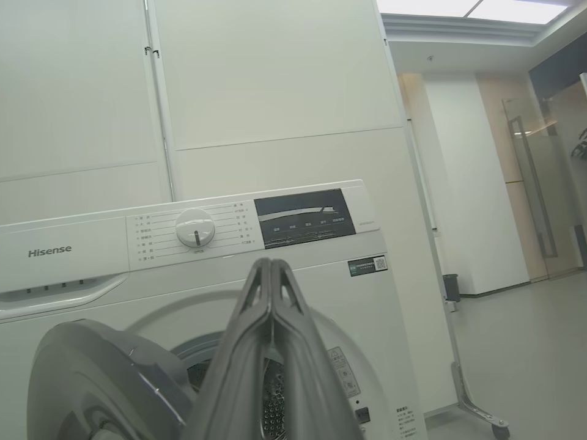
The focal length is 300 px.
Say which is nearer to the lens: the wheeled metal frame leg at [478, 415] or the point at [380, 398].
(a) the point at [380, 398]
(b) the wheeled metal frame leg at [478, 415]
Answer: a
If you measured straight from the point at [508, 278] to the wheeled metal frame leg at [478, 415] with a ruler, what would you get?
(a) 132.4 centimeters
(b) 257.8 centimeters
(c) 501.9 centimeters
(d) 977.1 centimeters
Answer: b
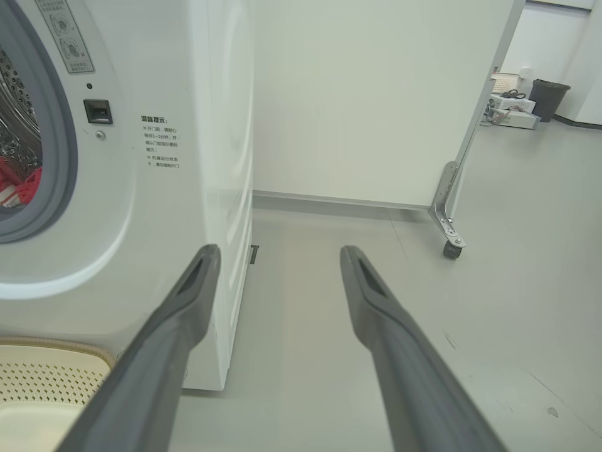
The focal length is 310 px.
Say which is nearer to the lens: the floor at [525, 283] or the basket at [24, 349].
(a) the floor
(b) the basket
Answer: b
If you measured straight from the point at [166, 17] to the point at [347, 44] with a ruler, what would you get?
(a) 61.6 centimeters
(b) 40.5 centimeters
Answer: a
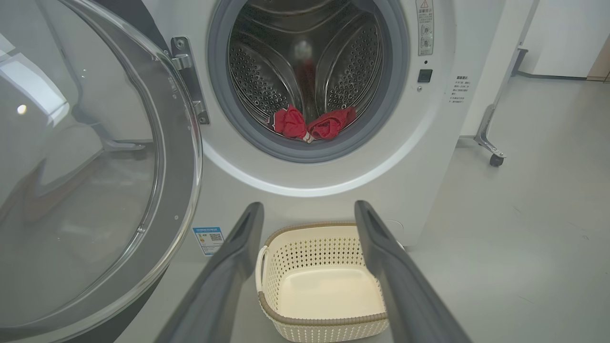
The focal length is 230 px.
Say which is nearer to the lens: the point at [322, 293] or the white washing machine at [429, 156].
(a) the point at [322, 293]
(b) the white washing machine at [429, 156]
Answer: b
If you measured straight from the point at [322, 293] to the point at [398, 41] with a ruler, what would you get?
(a) 134.6 centimeters
(b) 49.9 centimeters
(c) 82.0 centimeters
Answer: b
